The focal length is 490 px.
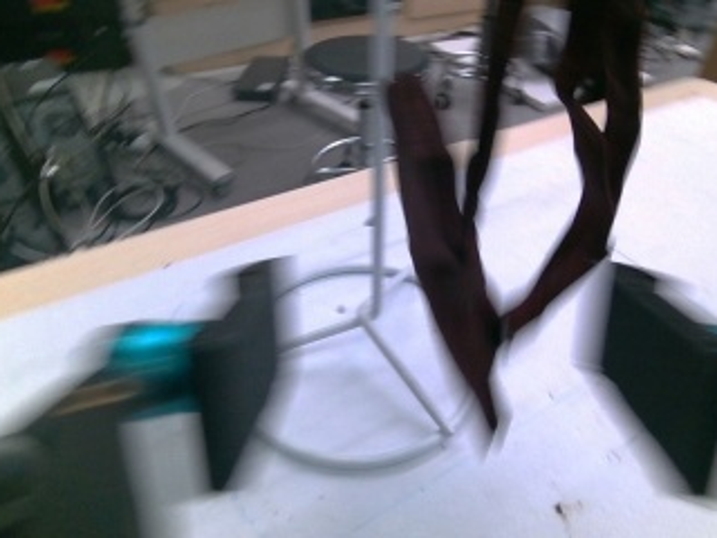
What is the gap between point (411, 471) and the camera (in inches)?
8.64

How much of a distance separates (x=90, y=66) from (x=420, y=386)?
8.801 ft

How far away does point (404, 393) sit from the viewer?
25.2 centimetres

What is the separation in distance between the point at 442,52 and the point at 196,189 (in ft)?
4.857

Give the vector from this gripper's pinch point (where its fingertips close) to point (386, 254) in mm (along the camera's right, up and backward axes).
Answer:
(2, 17, -222)

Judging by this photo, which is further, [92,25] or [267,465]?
[92,25]

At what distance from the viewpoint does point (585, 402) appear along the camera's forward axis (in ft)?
0.794

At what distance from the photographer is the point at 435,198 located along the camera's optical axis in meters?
0.097

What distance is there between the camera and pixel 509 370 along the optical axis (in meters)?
0.259

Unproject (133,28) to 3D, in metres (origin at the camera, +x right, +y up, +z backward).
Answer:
(-0.675, 0.726, -1.508)

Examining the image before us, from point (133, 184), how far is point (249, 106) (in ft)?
2.522

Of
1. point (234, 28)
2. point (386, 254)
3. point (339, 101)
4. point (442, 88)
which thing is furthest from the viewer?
point (442, 88)

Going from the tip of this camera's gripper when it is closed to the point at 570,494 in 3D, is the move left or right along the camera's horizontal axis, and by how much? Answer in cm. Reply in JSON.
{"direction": "right", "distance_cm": 7.6}

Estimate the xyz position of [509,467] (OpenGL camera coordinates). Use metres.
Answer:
(0.070, -0.091, -0.219)

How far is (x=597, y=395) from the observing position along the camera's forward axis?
9.64 inches

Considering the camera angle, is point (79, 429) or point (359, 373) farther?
point (359, 373)

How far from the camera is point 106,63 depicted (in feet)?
7.857

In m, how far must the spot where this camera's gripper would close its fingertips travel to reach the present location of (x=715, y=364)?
0.060

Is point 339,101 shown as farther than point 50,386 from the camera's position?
Yes

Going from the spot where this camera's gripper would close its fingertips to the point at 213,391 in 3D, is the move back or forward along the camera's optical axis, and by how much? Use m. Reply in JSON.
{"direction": "back", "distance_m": 0.043}

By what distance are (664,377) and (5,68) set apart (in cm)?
186.3

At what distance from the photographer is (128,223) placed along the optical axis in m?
1.472

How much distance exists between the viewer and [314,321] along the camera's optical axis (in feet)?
0.954

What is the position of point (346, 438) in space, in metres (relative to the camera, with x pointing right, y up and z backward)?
(-0.005, -0.081, -0.233)

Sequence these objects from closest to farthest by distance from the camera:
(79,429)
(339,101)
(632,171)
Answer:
(79,429) → (632,171) → (339,101)

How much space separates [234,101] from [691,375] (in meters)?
2.354

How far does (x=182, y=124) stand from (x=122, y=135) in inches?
9.80
